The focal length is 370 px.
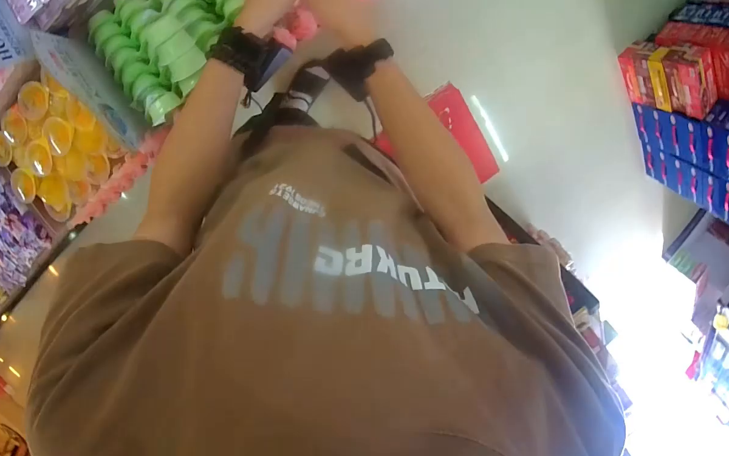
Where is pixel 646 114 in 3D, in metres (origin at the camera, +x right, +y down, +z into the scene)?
(1.632, -0.557, 1.603)

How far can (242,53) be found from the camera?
348 millimetres

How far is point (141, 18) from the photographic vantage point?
1.472 feet

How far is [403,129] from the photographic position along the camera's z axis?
14.78 inches

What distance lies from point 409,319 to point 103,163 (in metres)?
0.60

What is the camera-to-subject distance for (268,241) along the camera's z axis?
0.849 ft

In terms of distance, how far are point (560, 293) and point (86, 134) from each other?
70.7 cm

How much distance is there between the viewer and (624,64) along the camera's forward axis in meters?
1.47

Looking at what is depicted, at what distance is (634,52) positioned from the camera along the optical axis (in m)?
1.45

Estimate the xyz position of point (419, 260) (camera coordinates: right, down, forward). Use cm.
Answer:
(4.7, 2.8, 31.7)

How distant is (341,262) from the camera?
26.6 centimetres

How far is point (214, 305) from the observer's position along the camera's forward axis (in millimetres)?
209

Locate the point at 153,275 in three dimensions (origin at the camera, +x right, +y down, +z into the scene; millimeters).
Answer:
(-151, 39, 239)

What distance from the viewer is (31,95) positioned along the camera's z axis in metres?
0.42
